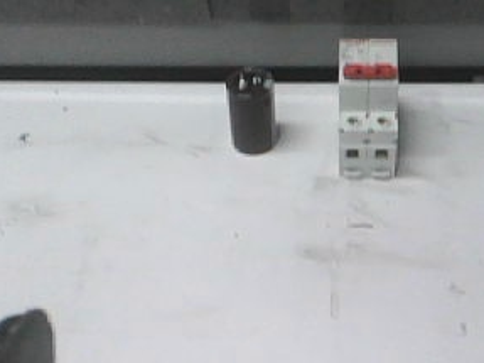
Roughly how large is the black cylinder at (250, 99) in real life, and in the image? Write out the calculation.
Actual size ≈ 5.5 cm
Opposite edges: (248, 67), (254, 152)
Apparent size = √((254 - 248)² + (152 - 67)²) = 85 px
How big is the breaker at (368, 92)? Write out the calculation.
Actual size ≈ 8.3 cm
Opposite edges: (368, 39), (368, 176)
Apparent size = 176 - 39 = 137 px
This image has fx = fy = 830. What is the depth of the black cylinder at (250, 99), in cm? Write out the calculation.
Depth = focal length × actual size / apparent size = 830 × 5.5 / 85 = 53.7 cm
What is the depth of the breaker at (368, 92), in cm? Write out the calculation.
Depth = focal length × actual size / apparent size = 830 × 8.3 / 137 = 50.3 cm
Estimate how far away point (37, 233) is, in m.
0.49
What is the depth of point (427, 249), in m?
0.47
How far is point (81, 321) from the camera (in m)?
0.45
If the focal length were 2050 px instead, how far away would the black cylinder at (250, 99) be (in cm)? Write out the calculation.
Depth = focal length × actual size / apparent size = 2050 × 5.5 / 85 = 132.6 cm
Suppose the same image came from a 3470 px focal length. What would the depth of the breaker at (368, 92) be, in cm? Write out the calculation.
Depth = focal length × actual size / apparent size = 3470 × 8.3 / 137 = 210.2 cm
